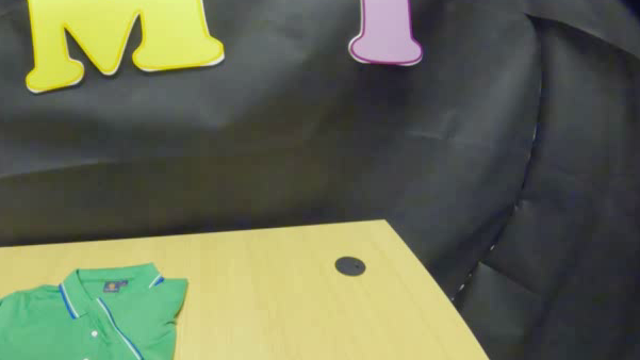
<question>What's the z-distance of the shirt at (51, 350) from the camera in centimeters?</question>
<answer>29.4 centimeters</answer>
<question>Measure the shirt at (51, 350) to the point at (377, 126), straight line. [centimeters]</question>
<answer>69.7 centimeters</answer>
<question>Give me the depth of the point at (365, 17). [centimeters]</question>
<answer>56.9 centimeters</answer>
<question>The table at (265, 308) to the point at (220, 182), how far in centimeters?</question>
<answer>28.3 centimeters</answer>
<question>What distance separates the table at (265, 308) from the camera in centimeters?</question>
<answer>45.5 centimeters</answer>
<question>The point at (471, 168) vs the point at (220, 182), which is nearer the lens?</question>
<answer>the point at (220, 182)</answer>
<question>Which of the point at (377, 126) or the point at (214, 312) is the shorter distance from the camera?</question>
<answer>the point at (214, 312)</answer>
